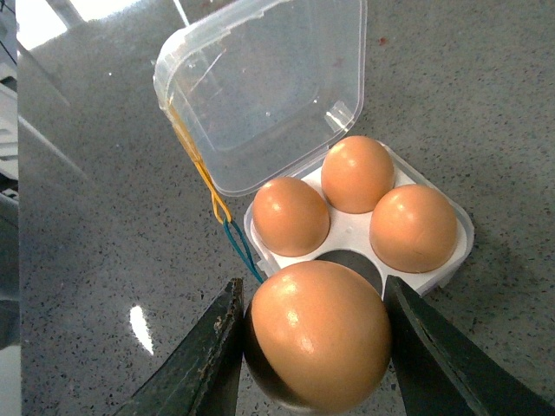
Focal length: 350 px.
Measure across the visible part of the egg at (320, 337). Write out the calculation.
Physical span ≈ 3.6 cm
Opposite edges: (247, 337), (390, 337)
Span in the image = 390 - 247 = 143 px
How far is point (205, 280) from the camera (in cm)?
23.1
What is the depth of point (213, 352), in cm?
7.2
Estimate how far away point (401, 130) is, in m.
0.266
